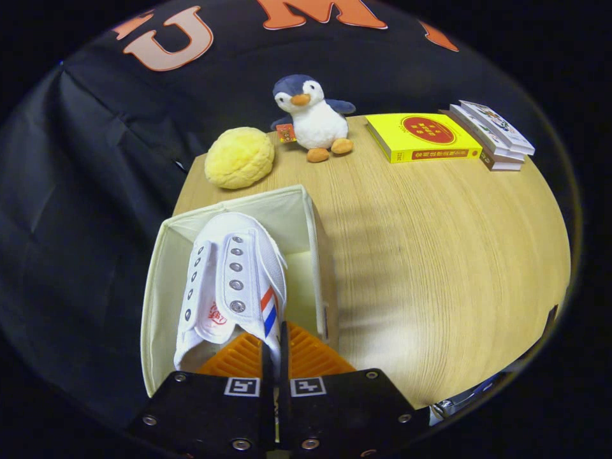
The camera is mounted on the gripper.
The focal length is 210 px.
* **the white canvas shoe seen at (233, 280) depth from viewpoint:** 5 inches.
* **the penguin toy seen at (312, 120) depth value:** 15 inches.
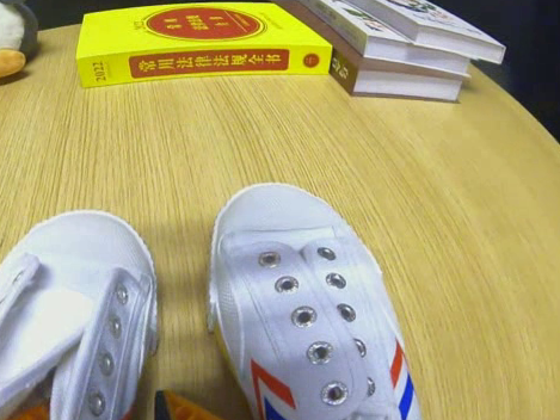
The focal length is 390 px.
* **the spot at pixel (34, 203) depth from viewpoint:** 9 inches.
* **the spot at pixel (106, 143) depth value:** 11 inches.
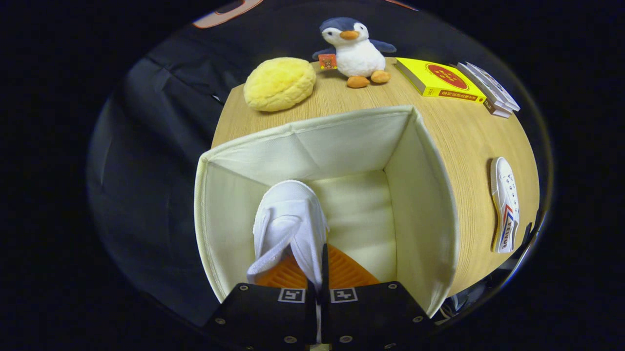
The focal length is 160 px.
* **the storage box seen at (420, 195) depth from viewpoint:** 5 inches.
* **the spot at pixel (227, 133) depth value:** 14 inches.
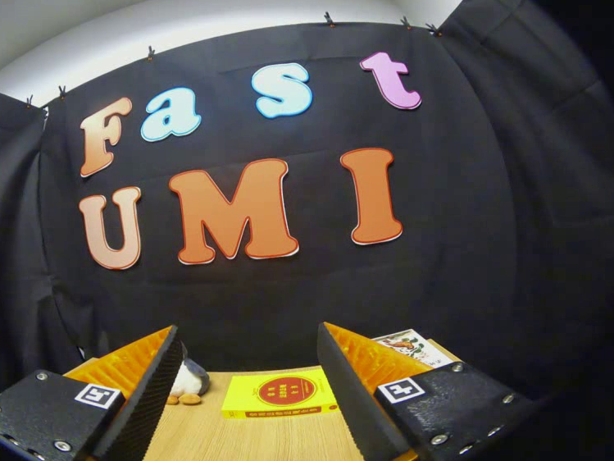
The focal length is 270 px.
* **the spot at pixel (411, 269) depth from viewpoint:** 30 inches.
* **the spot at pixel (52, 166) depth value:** 29 inches.
